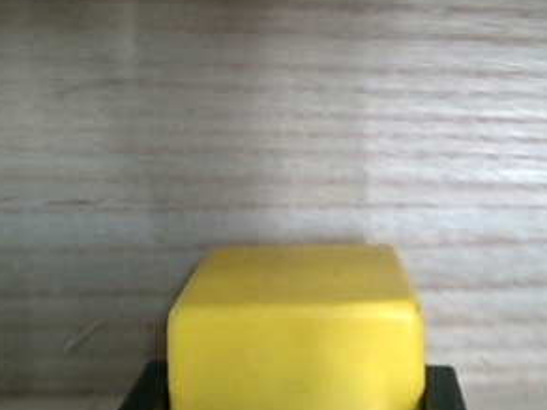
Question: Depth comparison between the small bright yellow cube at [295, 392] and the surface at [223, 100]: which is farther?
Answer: the surface at [223, 100]

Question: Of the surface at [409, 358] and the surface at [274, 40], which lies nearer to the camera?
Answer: the surface at [409, 358]

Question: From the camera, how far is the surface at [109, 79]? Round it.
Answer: about 20 centimetres

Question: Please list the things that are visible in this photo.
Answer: A yellow block, dark gripper tips, and a wood-grain surface

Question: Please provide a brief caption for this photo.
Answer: Close-up of a yellow block on a wood-grain surface

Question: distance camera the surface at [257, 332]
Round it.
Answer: about 14 centimetres

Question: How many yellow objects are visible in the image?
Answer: One

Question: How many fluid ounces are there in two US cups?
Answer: 16 fluid ounces

